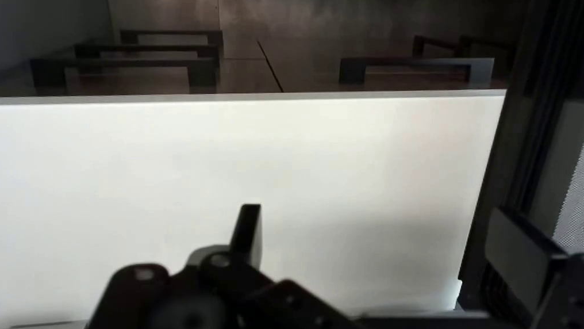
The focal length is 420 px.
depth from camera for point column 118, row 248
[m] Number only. 0.49
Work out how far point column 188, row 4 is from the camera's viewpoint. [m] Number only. 1.20
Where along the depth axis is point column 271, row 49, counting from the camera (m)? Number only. 1.27
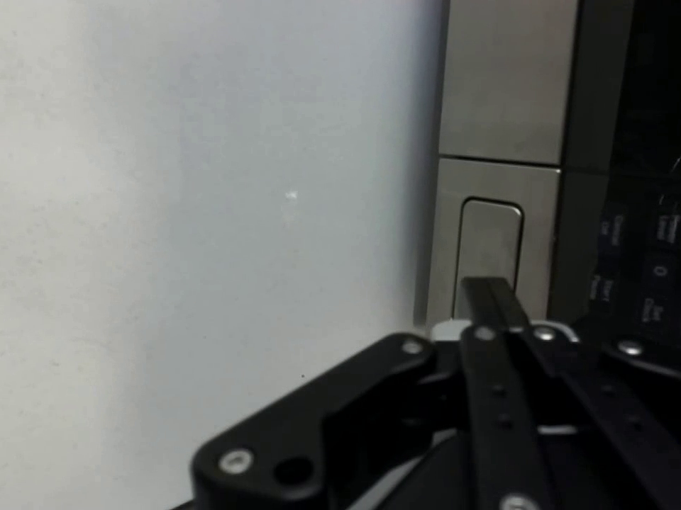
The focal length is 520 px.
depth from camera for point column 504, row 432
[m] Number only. 0.08
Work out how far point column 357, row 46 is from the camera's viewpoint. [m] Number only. 0.23
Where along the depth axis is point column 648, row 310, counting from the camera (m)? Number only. 0.18
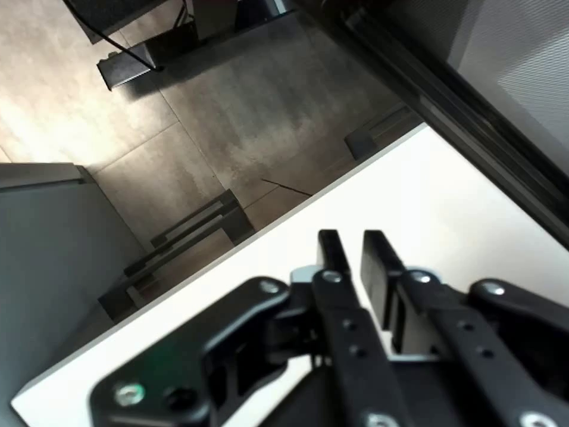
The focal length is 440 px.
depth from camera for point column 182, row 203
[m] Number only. 1.30
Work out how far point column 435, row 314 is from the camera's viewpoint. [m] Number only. 0.10
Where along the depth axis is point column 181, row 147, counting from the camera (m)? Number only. 1.28
